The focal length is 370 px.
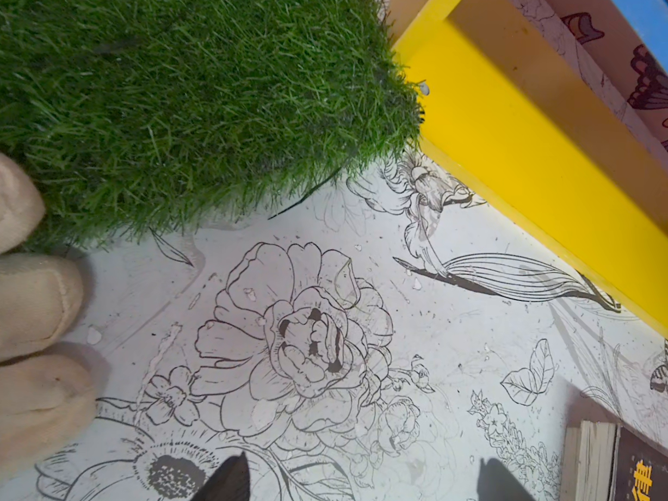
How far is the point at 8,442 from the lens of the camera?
13.4cm

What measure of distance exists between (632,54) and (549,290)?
0.358 metres

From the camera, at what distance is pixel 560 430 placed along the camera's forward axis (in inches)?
10.56

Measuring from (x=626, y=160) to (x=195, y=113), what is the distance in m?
0.451

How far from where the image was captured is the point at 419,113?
0.214 m

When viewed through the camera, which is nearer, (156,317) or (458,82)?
(156,317)

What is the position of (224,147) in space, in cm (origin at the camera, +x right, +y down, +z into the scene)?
(-4.8, -4.3, 17.1)

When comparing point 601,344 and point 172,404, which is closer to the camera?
point 172,404

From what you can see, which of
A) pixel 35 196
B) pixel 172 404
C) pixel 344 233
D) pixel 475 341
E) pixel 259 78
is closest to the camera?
pixel 35 196

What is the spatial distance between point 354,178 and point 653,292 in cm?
35.7

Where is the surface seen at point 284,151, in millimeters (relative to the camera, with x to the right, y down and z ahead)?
(-24, -45, 185)

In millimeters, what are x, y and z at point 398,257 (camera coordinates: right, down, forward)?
(42, 5, 238)

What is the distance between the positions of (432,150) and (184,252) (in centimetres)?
17.9

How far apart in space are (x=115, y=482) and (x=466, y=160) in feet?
0.887

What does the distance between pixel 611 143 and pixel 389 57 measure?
0.325m

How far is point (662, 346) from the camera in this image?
36.6 cm

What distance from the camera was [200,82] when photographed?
176mm

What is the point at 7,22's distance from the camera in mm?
152

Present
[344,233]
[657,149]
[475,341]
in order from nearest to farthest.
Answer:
[344,233], [475,341], [657,149]

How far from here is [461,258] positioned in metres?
0.263

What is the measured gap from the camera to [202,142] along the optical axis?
0.168 m

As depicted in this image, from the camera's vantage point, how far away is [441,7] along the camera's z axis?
7.19 inches
